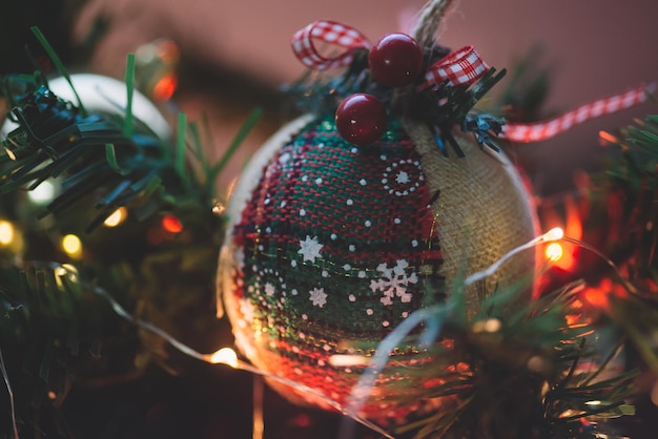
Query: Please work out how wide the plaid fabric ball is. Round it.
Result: 8 cm.
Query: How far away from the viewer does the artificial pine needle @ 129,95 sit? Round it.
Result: 24 cm.
